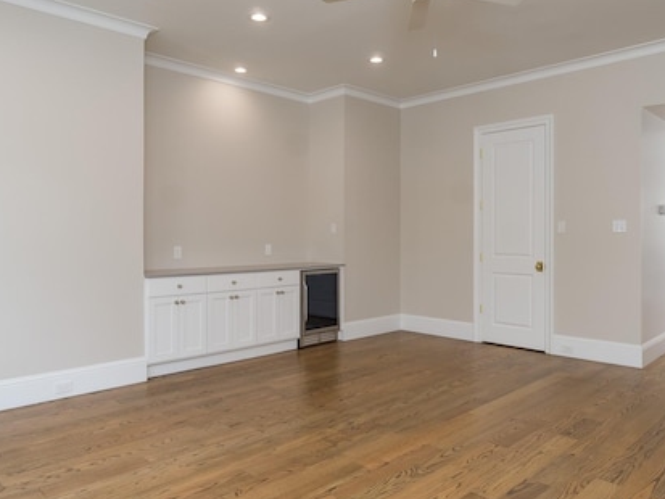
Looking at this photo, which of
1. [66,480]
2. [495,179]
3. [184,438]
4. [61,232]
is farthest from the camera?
[495,179]

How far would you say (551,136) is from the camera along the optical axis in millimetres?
5288

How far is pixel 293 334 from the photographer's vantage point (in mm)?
5625

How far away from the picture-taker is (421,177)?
256 inches

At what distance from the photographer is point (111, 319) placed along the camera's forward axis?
424 centimetres

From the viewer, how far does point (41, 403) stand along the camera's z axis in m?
3.85

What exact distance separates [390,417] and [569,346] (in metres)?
2.62

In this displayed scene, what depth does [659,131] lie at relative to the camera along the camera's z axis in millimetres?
5082

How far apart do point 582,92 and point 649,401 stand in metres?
2.99

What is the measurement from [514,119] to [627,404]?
125 inches

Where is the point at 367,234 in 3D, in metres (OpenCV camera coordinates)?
(0.44, -0.19, 6.30)

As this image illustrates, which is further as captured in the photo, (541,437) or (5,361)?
(5,361)

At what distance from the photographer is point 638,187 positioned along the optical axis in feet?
15.5

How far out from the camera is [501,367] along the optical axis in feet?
15.8

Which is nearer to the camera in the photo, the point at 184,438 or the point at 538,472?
the point at 538,472

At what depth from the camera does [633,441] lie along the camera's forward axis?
3079 mm

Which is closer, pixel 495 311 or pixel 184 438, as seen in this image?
pixel 184 438

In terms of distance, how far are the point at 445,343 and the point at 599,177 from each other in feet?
7.89

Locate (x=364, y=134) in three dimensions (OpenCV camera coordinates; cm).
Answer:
(40, -141, 627)

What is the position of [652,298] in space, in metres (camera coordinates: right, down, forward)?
(3.20, 0.49, 5.03)

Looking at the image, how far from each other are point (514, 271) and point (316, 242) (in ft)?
7.75

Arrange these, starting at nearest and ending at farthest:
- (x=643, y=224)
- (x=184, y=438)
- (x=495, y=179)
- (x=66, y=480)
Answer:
1. (x=66, y=480)
2. (x=184, y=438)
3. (x=643, y=224)
4. (x=495, y=179)

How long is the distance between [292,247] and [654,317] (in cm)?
401
